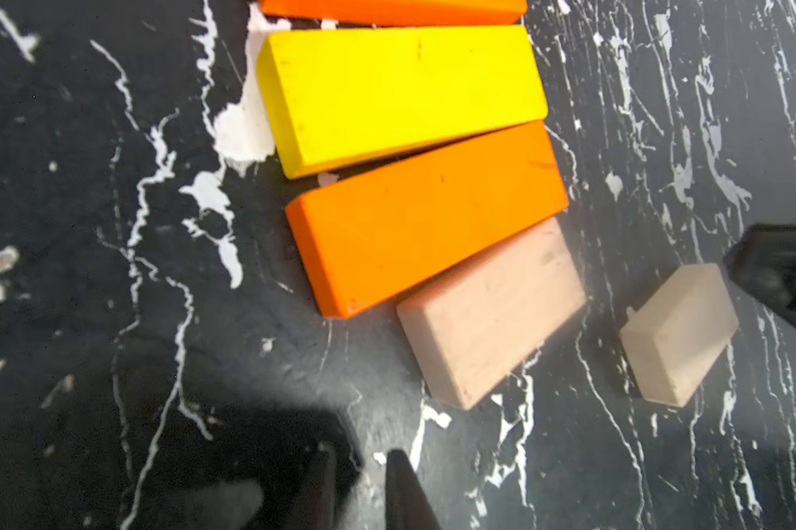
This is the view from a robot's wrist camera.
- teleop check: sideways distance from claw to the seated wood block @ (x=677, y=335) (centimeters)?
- right by 11.8 cm
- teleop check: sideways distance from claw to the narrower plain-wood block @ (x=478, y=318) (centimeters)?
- right by 3.1 cm
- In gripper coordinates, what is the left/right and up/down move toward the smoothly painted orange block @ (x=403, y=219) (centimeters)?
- right by 1.0 cm; up by 4.9 cm
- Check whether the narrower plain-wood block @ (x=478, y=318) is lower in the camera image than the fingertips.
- no
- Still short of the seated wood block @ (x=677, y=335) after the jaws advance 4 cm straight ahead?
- yes
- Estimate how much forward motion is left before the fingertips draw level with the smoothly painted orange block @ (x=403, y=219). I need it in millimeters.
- 29 mm
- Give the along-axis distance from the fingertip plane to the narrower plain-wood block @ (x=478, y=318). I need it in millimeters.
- 25 mm
